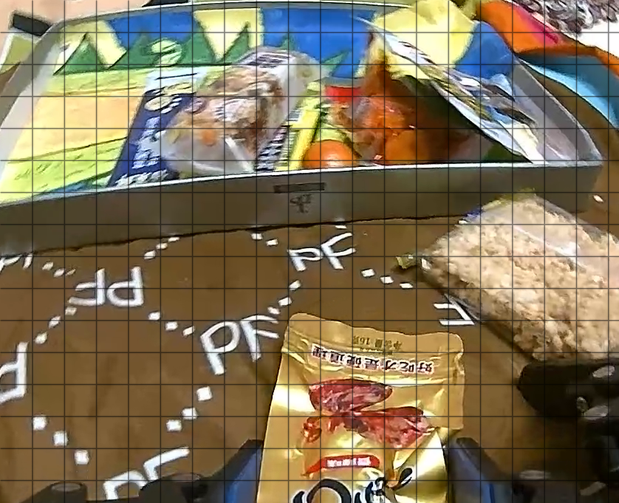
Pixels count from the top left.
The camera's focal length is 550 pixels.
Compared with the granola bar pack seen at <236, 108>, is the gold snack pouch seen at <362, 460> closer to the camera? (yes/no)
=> yes
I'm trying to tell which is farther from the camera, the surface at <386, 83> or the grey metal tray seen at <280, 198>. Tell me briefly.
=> It would be the surface at <386, 83>.
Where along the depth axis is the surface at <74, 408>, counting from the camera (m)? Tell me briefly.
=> Roughly 0.167 meters.
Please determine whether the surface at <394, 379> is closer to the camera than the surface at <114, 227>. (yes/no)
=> yes
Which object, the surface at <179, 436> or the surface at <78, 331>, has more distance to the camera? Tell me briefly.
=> It would be the surface at <78, 331>.
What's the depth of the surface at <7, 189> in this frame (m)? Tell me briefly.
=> The camera is 0.290 meters from the surface at <7, 189>.
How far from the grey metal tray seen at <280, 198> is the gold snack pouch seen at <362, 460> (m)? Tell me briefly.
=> That's roughly 0.144 meters.
